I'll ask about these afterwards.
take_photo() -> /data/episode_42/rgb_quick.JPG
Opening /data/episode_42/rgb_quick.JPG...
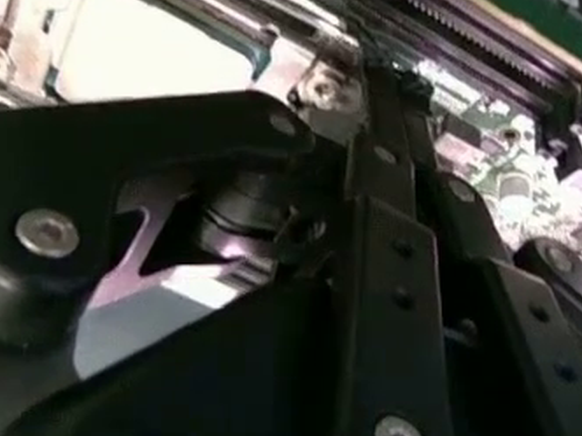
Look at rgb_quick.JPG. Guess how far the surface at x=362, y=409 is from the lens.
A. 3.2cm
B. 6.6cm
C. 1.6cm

B

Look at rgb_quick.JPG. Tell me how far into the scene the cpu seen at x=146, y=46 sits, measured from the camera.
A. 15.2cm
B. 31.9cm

A

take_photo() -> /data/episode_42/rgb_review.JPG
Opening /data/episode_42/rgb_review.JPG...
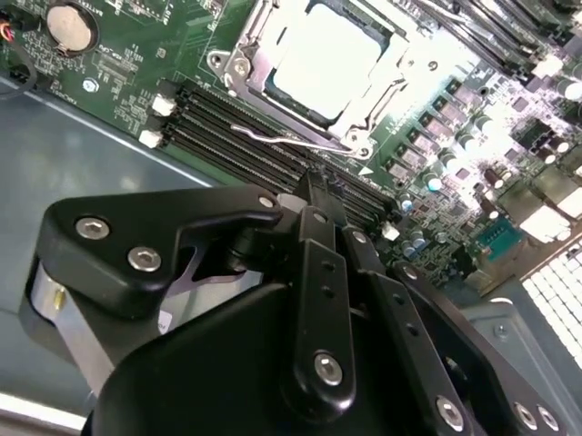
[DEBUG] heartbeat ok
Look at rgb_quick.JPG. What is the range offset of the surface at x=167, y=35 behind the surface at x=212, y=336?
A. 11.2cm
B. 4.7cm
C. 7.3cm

C

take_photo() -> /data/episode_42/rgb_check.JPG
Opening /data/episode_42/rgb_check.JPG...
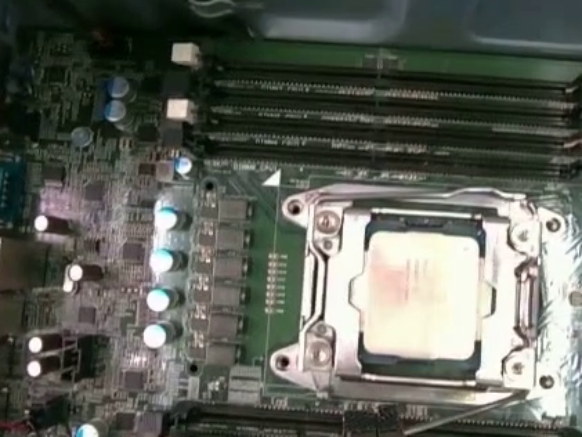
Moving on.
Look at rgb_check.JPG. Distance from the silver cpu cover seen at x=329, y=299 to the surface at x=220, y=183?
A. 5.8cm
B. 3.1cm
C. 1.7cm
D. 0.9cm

A

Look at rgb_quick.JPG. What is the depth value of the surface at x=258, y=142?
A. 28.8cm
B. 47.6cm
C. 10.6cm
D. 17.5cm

C

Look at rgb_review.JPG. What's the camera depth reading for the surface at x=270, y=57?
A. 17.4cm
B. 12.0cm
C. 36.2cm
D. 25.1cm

A

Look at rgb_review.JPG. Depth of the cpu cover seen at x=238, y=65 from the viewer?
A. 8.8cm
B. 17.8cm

B

